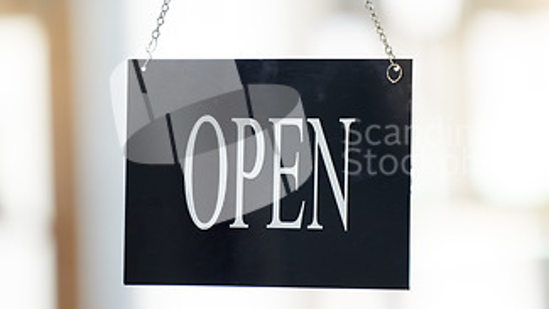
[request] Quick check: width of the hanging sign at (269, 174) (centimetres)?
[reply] 24.5 centimetres.
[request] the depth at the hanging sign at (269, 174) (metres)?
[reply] 1.312 metres.
